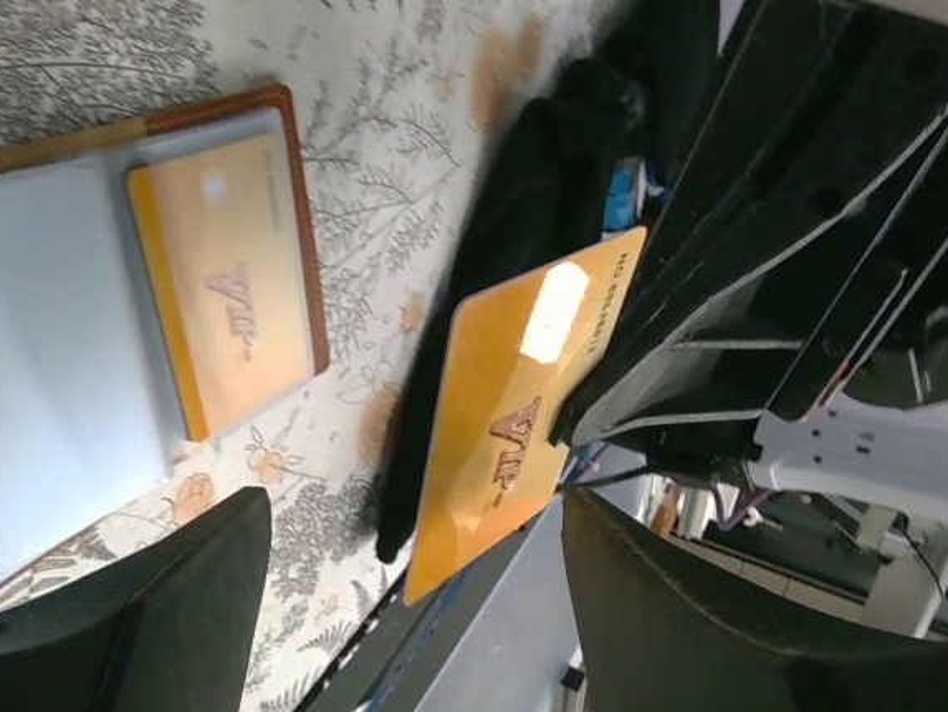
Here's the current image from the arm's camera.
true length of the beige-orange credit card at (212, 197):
8 centimeters
